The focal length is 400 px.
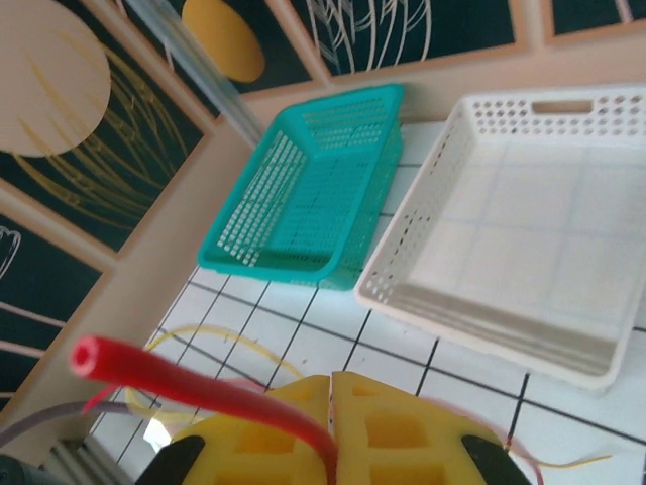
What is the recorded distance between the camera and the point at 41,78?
62.5 cm

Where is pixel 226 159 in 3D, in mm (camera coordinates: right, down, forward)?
(-218, -199, 904)

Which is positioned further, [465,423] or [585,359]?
[585,359]

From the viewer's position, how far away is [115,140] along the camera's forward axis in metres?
0.720

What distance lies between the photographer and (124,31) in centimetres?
70.8

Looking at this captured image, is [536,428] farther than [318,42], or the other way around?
[318,42]

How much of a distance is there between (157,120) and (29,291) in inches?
14.91

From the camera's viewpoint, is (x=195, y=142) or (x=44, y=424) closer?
(x=44, y=424)

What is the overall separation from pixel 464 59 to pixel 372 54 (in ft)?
0.467

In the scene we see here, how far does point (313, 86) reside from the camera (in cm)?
74.8

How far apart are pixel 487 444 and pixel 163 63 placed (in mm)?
872

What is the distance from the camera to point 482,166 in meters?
0.568

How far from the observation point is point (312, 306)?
0.585m

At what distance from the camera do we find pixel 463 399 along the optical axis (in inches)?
16.37

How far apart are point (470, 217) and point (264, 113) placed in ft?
1.795

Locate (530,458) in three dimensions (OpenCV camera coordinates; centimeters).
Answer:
(19.0, 19.3, 36.0)

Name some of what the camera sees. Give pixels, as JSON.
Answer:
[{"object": "single red cable", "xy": [192, 389]}]

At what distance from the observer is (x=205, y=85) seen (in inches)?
32.66
